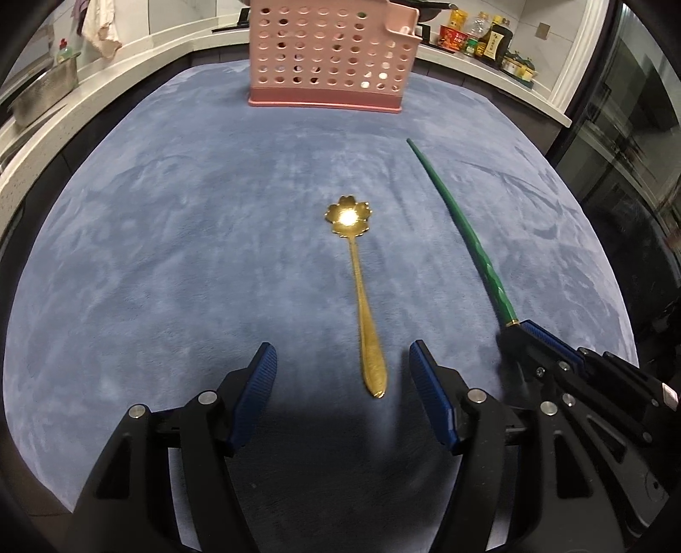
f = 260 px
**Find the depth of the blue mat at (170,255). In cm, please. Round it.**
14 cm

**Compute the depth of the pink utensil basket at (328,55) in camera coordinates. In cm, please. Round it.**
20 cm

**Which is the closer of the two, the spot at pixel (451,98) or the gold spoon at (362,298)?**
the gold spoon at (362,298)

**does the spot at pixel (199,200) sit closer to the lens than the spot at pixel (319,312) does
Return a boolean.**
false

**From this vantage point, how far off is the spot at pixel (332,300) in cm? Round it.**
14 cm

